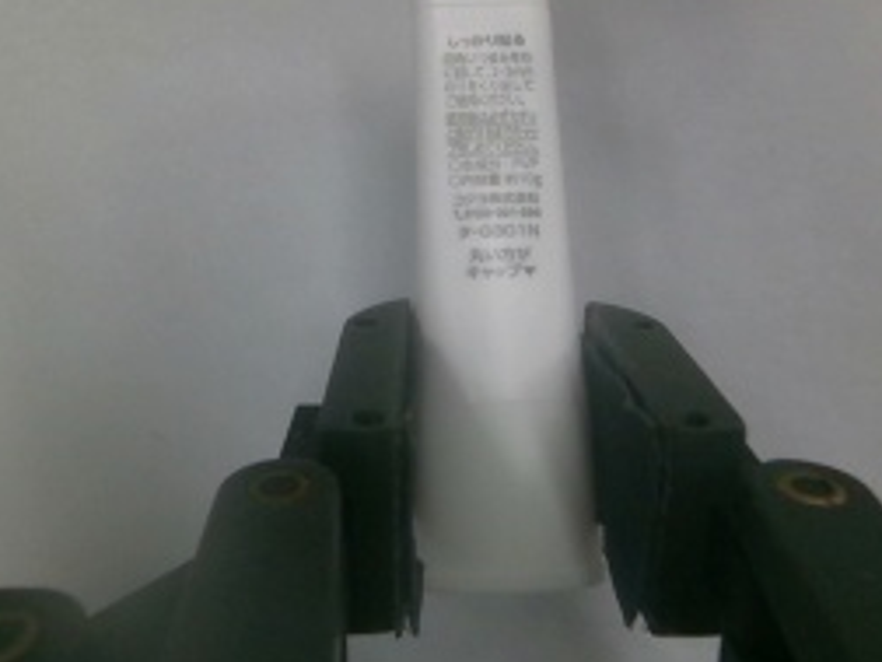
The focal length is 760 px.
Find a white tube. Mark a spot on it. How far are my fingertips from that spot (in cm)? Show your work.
Where the fingertips would meet: pixel (489, 362), depth ≈ 11.2 cm
White tube: pixel (505, 523), depth ≈ 8.2 cm
Ahead = object depth − fingertip depth = 8.2 − 11.2 = -3.0 cm
Right of the fingertips ≈ -0.1 cm
Down from the fingertips ≈ 1.6 cm
Distance = √(ahead² + right² + down²) = √((-3.0)² + (-0.1)² + 1.6²) = 3.4 cm
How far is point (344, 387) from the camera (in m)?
0.077
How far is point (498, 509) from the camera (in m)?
0.082
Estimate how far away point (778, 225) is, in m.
0.138
